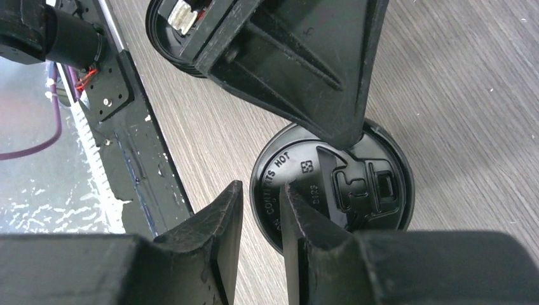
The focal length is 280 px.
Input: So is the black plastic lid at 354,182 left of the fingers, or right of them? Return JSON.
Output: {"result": "right"}
